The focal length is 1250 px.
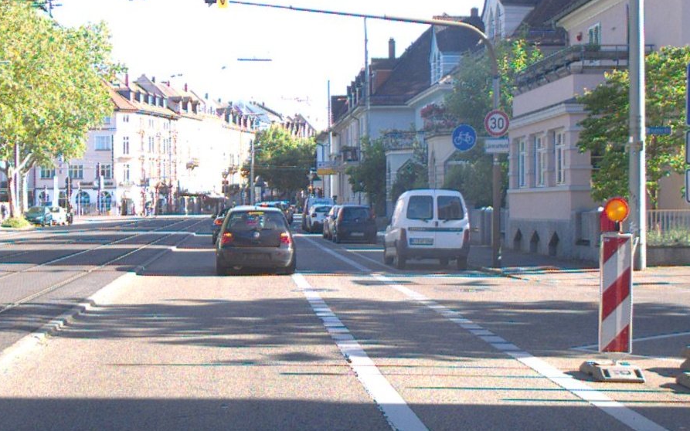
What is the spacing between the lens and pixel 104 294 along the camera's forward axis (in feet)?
64.2

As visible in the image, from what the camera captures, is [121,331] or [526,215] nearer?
[121,331]

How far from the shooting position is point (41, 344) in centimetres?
1311

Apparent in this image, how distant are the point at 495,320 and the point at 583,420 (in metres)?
7.32

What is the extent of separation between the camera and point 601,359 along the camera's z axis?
38.7 feet

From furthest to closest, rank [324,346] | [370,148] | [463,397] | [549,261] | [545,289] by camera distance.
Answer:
1. [370,148]
2. [549,261]
3. [545,289]
4. [324,346]
5. [463,397]

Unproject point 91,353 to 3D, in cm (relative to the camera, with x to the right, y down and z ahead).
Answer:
(-258, 134, 1257)

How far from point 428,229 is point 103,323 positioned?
14284 millimetres

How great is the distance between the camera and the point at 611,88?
28.2 m

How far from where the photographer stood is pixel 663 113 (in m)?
28.1

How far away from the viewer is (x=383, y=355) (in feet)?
41.4

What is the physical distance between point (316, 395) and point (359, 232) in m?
38.2

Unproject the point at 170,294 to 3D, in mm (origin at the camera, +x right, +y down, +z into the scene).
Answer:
(-2867, 1239, 20393)

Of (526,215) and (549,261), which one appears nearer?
(549,261)

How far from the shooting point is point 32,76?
69706 mm

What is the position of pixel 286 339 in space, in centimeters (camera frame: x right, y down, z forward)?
(-65, 131, 1389)

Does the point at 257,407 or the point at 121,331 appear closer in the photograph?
the point at 257,407

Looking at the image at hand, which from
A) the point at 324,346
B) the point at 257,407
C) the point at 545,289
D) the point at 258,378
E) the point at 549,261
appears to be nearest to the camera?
the point at 257,407

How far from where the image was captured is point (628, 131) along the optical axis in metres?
29.6

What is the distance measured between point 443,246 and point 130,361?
57.8ft

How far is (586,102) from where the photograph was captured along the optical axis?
2870 cm

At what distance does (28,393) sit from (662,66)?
71.2 feet

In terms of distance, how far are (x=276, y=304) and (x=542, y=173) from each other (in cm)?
1829
